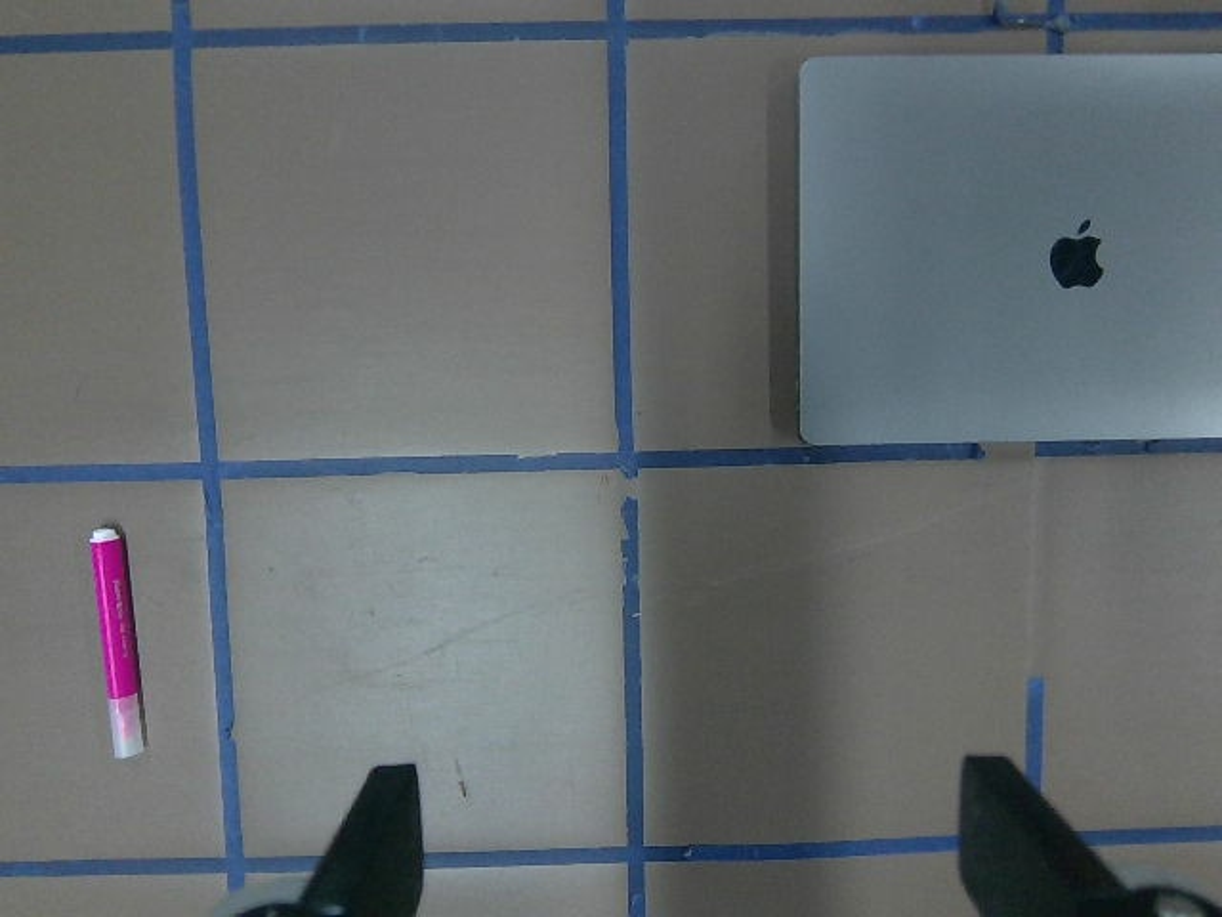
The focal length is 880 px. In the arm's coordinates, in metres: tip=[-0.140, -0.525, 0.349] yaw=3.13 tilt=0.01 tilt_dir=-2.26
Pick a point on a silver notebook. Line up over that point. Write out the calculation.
Silver notebook: at (1012, 249)
Going straight down, the gripper lands at: (633, 505)
Gap right in the image ~ 0.212 m
Gap up in the image ~ 0.142 m
Image right, in the arm's axes = (cos(yaw), sin(yaw)) = (cos(3.13), sin(3.13)) = (-1.000, 0.012)
Image up, in the arm's axes = (-sin(yaw), cos(yaw)) = (-0.012, -1.000)
Move = gap right * image right + gap up * image up = 0.212 * (-1.000, 0.012) + 0.142 * (-0.012, -1.000) = (-0.214, -0.139) m
Target = tip + move = (-0.140, -0.525) + (-0.214, -0.139) = (-0.354, -0.664) m
Distance to move = sqrt((-0.214)**2 + (-0.139)**2) = 0.255 m
Lined up before moving (within 0.02 m)? 0.255 >= 0.02, so no
